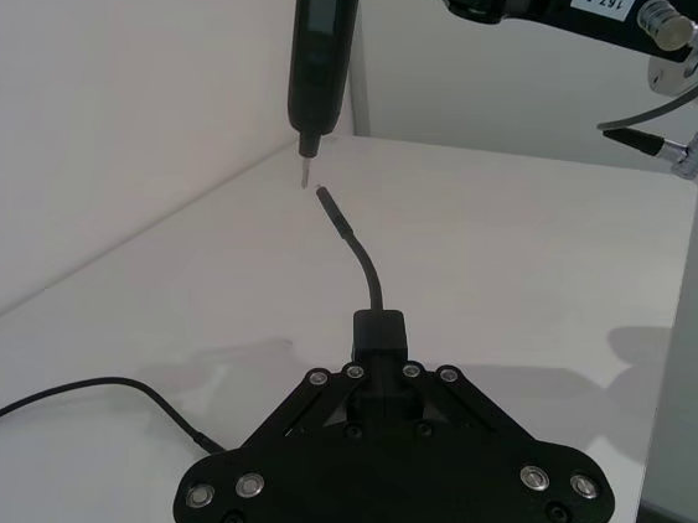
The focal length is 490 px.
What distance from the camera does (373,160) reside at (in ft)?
2.15

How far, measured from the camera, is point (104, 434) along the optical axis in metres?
0.31

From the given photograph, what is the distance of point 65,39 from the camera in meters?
0.43

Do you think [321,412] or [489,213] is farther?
[489,213]

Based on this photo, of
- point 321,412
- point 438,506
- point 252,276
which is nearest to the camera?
point 438,506

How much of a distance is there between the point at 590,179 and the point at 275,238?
13.71 inches

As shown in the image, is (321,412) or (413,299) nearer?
(321,412)

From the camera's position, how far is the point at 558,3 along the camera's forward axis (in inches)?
6.63

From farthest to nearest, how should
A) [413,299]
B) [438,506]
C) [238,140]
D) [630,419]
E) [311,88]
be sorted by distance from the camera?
[238,140] → [413,299] → [630,419] → [311,88] → [438,506]

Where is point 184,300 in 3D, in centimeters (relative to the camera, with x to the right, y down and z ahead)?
(-14.6, 3.5, 43.5)

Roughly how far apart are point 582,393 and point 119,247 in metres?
0.46

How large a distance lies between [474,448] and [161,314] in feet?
1.19

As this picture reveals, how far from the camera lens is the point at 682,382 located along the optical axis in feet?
2.30

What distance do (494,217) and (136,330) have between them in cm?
34.8

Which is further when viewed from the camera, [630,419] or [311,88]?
[630,419]

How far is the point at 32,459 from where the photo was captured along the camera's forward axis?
29.8cm

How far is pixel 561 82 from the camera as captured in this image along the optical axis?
1.965 ft

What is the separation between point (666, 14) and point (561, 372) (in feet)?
0.72

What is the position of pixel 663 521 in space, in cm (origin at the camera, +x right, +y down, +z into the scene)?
(57.9, 47.7, 86.4)

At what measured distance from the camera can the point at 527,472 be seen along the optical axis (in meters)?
0.10

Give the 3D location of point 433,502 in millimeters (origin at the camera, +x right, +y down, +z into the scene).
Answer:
(17, 48, 95)

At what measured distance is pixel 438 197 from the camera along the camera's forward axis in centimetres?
54.6

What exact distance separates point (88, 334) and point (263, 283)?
148 millimetres
